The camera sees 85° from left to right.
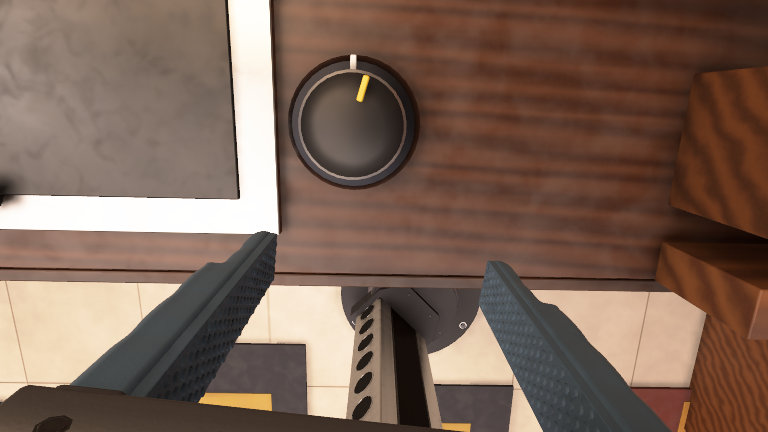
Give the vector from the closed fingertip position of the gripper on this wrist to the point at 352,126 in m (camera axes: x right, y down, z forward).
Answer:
(-0.027, -0.109, 0.186)

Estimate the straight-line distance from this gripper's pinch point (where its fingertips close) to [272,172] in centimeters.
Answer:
27.4

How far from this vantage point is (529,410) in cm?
162.1

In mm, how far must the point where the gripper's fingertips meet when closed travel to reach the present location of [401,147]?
226

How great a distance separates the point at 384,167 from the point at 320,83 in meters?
0.10

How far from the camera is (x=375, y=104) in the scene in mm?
388

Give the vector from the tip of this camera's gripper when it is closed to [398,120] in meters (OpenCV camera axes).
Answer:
(0.015, -0.116, 0.192)

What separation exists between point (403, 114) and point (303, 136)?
0.10 meters

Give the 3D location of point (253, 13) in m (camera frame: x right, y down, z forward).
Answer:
(-0.125, -0.194, 0.406)

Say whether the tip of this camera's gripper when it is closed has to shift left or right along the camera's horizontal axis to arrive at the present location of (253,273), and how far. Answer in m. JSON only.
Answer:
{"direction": "left", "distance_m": 0.048}

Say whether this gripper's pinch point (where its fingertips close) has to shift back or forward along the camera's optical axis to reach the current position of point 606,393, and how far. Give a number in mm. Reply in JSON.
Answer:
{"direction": "back", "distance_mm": 97}

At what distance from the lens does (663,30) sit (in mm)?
429

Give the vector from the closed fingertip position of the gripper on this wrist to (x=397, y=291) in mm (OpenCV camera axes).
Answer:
(44, 209, 1114)

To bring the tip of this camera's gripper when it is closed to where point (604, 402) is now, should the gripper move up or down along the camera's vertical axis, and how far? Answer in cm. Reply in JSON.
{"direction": "down", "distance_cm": 2.0}

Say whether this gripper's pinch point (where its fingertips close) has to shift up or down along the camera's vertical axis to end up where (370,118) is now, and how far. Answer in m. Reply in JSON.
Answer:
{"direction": "up", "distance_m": 0.116}

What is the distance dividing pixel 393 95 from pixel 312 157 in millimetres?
98

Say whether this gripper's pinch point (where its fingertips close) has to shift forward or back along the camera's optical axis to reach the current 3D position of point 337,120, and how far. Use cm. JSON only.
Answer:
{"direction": "forward", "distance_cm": 18.5}

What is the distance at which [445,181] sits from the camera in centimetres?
46.5

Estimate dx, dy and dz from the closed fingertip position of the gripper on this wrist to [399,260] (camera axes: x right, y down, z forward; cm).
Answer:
(2.0, 2.5, 28.1)

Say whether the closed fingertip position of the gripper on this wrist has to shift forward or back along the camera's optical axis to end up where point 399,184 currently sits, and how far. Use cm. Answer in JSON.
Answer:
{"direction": "forward", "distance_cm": 25.9}
